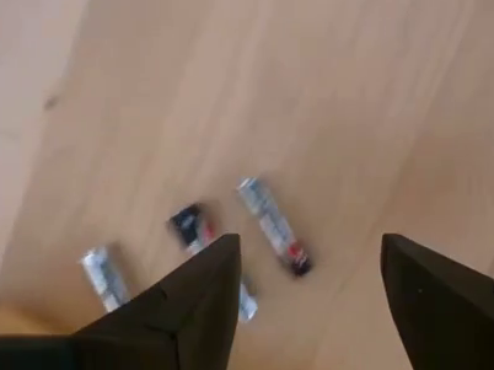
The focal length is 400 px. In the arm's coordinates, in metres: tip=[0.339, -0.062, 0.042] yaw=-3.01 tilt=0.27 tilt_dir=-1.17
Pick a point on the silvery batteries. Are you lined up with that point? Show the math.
Silvery batteries: at (272, 225)
Spot straight below the gripper: (316, 220)
Error right in the image ≈ -0.019 m
Error up in the image ≈ -0.003 m
Image right, in the arm's axes = (cos(yaw), sin(yaw)) = (cos(-3.01), sin(-3.01)) = (-0.991, -0.131)
Image up, in the arm's axes = (-sin(yaw), cos(yaw)) = (0.131, -0.991)
Move = error right × image right + error up × image up = -0.019 × (-0.991, -0.131) + (-0.003) × (0.131, -0.991) = (0.018, 0.005) m
New position = tip + move = (0.339, -0.062) + (0.018, 0.005) = (0.357, -0.057) m
Distance to move = √(0.018² + 0.005²) = 0.019 m
Lined up (within 0.02 m)? 0.019 < 0.02, so yes
